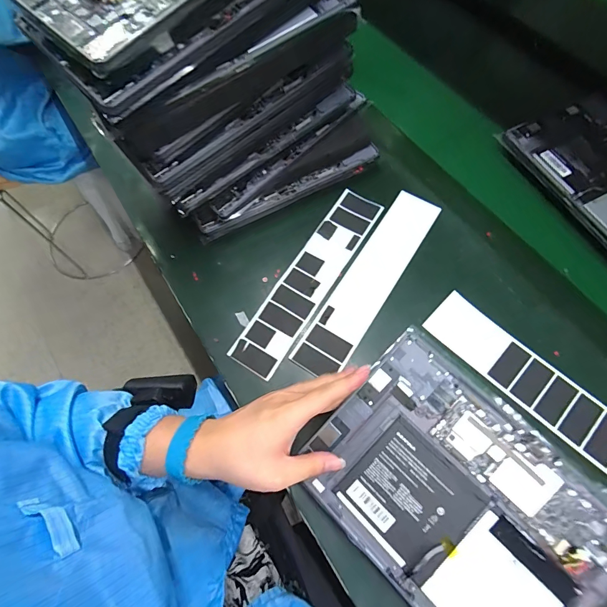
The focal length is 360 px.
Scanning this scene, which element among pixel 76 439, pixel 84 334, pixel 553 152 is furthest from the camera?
pixel 84 334

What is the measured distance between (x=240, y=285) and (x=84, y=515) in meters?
0.272

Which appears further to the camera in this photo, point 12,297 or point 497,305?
point 12,297

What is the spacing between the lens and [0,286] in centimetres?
126.8

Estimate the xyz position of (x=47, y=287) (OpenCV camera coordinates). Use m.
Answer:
(-0.912, -0.056, 1.270)

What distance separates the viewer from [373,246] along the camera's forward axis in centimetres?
44.9

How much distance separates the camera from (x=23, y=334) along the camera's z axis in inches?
47.91

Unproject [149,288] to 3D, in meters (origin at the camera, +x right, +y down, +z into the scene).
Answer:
(-0.549, -0.052, 1.271)

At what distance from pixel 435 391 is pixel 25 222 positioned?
1476 millimetres

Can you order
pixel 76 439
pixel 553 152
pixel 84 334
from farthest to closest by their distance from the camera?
pixel 84 334 > pixel 553 152 > pixel 76 439

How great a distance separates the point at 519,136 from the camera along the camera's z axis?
1.578 feet

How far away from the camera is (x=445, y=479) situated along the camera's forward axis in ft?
0.994

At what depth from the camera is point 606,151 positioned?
47.0 cm

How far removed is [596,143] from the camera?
0.475 metres

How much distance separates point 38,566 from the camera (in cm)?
18.9

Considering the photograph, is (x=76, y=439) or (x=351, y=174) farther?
(x=351, y=174)

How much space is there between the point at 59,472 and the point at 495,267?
1.527 feet

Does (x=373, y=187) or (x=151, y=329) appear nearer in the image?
(x=373, y=187)

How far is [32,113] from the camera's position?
31.48 inches

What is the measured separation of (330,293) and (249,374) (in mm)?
133

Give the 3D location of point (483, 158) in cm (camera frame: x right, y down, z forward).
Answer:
(27.3, -22.0, 54.1)

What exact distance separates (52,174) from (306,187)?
31.51 inches

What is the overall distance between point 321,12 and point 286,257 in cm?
24.5
